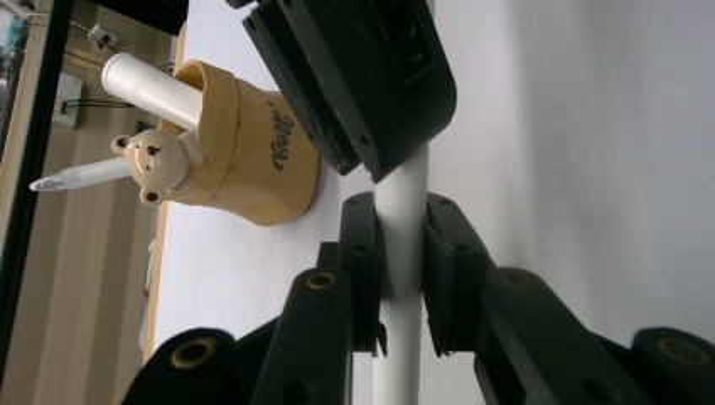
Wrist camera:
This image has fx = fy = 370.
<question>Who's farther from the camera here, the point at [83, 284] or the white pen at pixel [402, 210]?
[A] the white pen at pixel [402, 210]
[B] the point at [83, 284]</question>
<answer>[B] the point at [83, 284]</answer>
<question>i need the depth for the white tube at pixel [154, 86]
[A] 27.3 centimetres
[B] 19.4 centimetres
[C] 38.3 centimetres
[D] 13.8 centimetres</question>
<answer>[B] 19.4 centimetres</answer>
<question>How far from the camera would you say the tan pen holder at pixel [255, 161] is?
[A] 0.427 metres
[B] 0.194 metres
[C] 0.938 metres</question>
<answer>[B] 0.194 metres</answer>
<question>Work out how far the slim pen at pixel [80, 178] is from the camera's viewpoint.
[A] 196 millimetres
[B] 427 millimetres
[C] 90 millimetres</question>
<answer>[A] 196 millimetres</answer>
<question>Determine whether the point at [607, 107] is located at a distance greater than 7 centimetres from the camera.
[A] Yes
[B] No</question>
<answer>[A] Yes</answer>
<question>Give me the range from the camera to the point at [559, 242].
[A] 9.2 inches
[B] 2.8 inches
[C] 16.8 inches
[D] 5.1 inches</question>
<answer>[D] 5.1 inches</answer>
